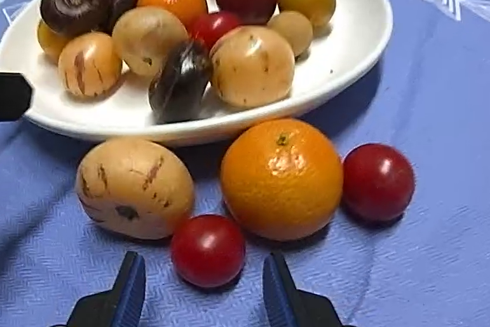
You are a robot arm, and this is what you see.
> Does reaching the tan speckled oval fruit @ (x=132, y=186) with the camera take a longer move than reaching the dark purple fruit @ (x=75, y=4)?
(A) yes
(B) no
B
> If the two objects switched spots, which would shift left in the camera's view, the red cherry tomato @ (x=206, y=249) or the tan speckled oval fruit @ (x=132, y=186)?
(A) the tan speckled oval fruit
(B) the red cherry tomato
B
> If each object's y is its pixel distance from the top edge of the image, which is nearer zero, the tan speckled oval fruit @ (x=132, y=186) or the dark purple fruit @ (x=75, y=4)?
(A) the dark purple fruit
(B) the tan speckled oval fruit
A
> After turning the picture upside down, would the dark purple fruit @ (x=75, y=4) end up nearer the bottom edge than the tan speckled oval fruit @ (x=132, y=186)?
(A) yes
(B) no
A
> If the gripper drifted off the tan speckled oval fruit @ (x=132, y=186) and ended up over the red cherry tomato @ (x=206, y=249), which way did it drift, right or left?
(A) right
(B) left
A
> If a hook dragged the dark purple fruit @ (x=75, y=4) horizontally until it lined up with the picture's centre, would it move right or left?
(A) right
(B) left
A
